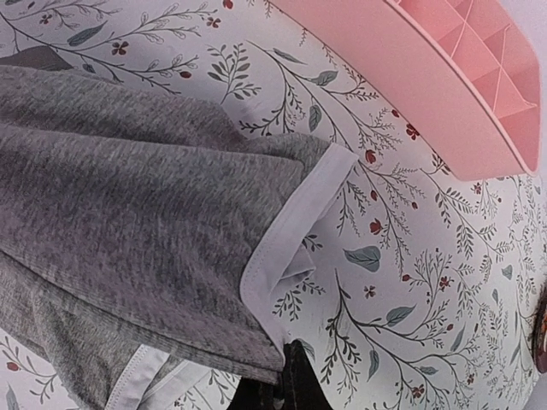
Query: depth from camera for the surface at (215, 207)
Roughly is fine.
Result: Around 14 cm.
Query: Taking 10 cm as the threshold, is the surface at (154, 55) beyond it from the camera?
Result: Yes.
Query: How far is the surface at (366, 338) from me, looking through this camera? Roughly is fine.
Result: Around 20 cm.
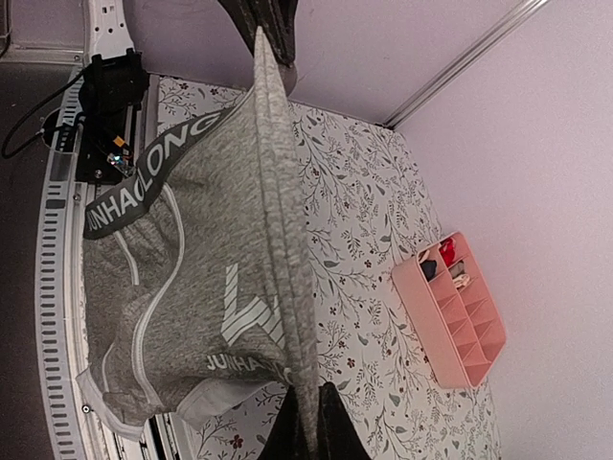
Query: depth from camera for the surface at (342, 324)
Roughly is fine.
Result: Around 53 cm.
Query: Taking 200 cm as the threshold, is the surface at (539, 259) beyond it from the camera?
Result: No.
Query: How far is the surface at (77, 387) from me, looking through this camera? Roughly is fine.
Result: Around 28 cm.
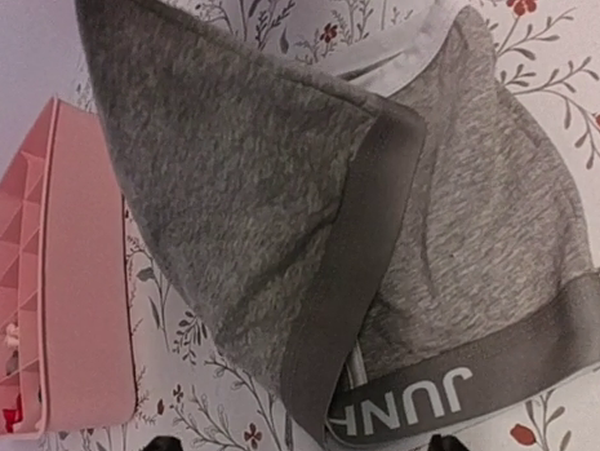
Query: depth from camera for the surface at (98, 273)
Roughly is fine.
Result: Around 33 cm.
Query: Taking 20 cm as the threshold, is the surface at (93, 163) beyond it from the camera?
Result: Yes.
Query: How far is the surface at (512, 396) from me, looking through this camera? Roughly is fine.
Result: Around 15 cm.
